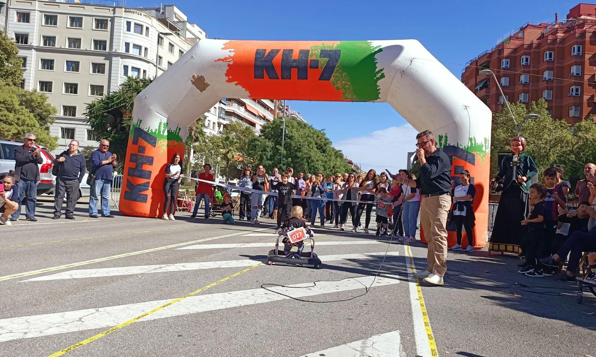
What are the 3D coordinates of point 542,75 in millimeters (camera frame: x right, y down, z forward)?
(32956, -13951, 61875)

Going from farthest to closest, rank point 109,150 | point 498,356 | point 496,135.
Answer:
point 496,135
point 109,150
point 498,356

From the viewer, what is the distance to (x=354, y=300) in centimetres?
498

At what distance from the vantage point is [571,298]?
592 centimetres

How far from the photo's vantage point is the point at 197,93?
1338 cm

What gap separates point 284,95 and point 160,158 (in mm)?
4174

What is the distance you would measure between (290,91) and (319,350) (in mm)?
10320

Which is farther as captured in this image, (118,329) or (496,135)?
(496,135)

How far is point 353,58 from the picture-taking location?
12320 mm

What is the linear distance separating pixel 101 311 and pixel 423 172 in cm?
443

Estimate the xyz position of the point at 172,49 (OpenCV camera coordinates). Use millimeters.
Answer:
(-17846, -18420, 65438)

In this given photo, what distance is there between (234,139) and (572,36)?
151ft

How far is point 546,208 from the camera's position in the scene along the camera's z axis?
786 cm

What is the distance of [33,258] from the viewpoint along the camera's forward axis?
20.8 ft

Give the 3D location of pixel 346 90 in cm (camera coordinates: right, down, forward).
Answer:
(134, -244, 1269)

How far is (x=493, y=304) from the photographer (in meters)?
5.22

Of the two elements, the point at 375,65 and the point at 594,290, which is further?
the point at 375,65

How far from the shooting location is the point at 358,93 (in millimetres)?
12750

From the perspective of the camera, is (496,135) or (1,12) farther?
(1,12)

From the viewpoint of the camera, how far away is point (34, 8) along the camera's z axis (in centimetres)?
5703

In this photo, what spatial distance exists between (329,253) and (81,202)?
1508 cm

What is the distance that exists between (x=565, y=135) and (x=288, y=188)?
33170 millimetres

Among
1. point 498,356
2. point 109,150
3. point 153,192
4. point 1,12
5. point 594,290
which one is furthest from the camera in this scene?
point 1,12
